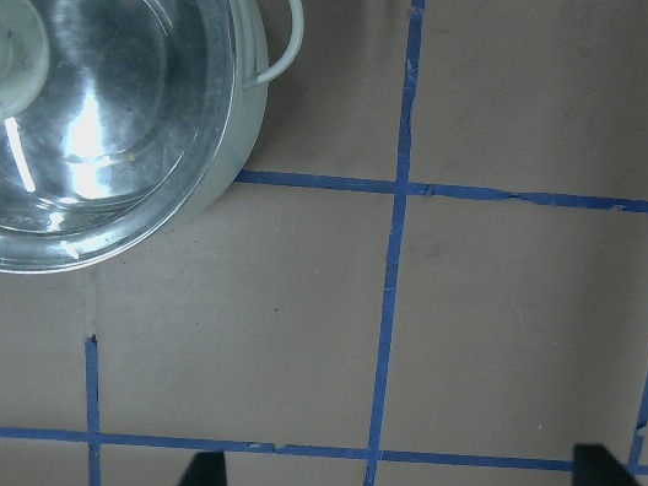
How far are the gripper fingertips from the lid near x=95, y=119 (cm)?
32.8 cm.
